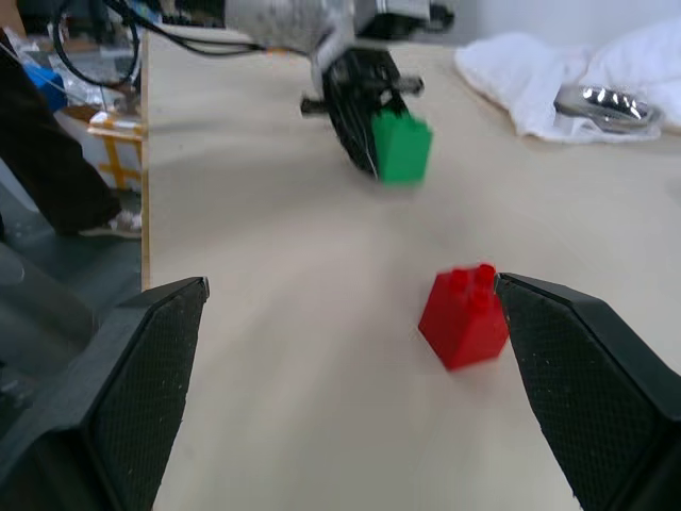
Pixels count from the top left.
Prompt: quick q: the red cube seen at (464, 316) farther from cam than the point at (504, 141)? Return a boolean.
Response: false

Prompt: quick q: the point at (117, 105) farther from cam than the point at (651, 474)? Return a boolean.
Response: true

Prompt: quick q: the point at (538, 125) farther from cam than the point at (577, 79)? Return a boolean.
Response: false

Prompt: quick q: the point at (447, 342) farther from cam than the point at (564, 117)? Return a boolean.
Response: false

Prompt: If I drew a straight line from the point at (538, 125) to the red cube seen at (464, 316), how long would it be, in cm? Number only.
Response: 38.1

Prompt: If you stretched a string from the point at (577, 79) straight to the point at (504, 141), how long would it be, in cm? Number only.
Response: 28.9

